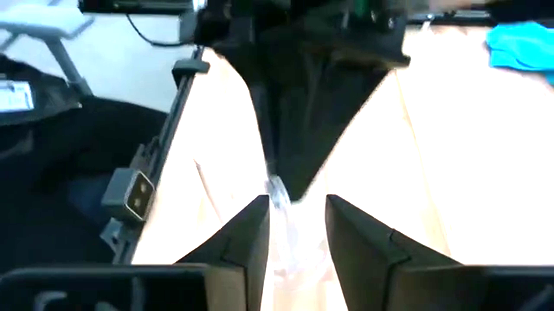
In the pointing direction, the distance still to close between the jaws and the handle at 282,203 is 1.6 cm.
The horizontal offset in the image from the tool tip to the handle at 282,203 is 0.8 cm to the left.
